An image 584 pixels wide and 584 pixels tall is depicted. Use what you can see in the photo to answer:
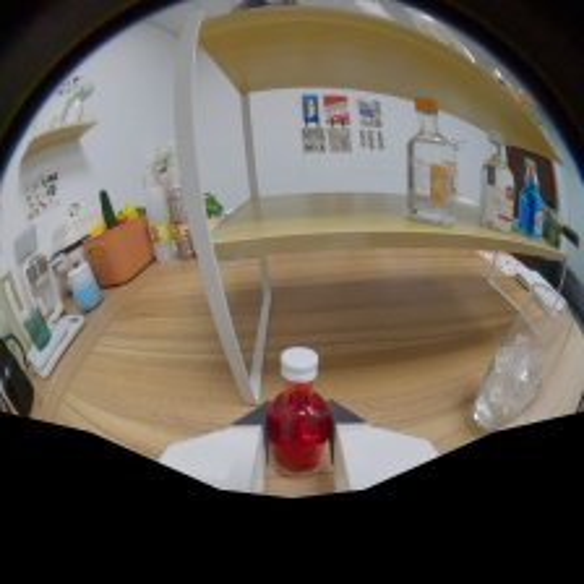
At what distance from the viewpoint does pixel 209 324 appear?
31.5 cm

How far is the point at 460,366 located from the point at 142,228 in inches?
28.37

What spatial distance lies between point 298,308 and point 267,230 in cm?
21.7

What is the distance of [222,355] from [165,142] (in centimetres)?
156.6

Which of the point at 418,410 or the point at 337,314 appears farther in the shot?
the point at 337,314

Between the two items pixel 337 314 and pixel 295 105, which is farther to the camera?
pixel 295 105

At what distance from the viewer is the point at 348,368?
9.05 inches

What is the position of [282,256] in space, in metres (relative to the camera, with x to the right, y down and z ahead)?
(-0.021, -0.085, 0.520)

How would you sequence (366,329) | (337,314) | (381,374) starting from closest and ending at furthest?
(381,374) < (366,329) < (337,314)

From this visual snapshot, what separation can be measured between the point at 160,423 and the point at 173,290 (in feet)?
0.987

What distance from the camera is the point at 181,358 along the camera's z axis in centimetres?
25.6

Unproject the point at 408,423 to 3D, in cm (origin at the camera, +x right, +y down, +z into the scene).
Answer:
(10.5, 11.8, 16.1)

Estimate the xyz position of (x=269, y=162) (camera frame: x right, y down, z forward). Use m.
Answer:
(-0.181, -1.064, 1.631)

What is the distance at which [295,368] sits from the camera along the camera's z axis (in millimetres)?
94

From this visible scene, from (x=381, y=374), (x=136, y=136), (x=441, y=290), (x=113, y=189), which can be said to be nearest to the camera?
(x=381, y=374)

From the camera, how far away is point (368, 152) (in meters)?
1.567

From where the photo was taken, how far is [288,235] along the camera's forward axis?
11.7 cm

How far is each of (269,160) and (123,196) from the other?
47.23 inches

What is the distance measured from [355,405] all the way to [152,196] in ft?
2.055

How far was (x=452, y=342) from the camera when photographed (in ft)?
0.777

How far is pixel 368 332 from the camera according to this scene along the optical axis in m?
0.276

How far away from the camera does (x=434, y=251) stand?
50.8 centimetres

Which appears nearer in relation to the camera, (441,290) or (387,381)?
(387,381)
